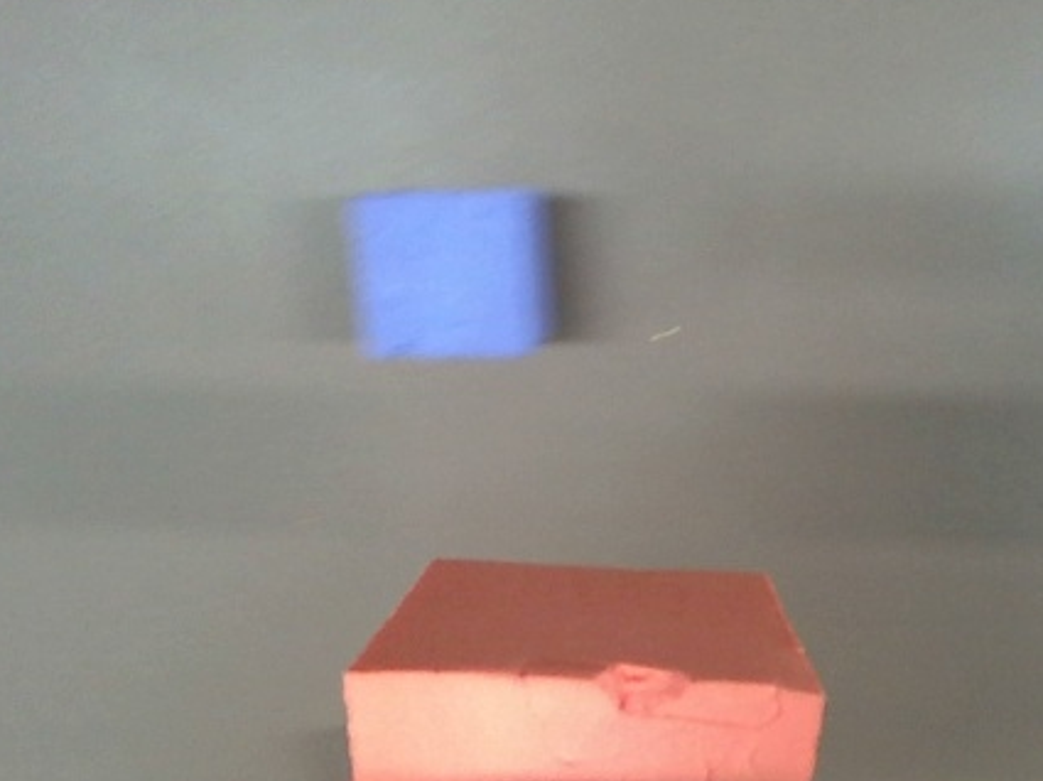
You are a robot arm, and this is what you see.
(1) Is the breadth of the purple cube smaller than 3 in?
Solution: Yes
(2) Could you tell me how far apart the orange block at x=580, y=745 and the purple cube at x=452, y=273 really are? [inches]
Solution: About 10.0 in
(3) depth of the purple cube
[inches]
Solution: About 13.6 in
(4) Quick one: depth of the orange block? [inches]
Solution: About 5.0 in
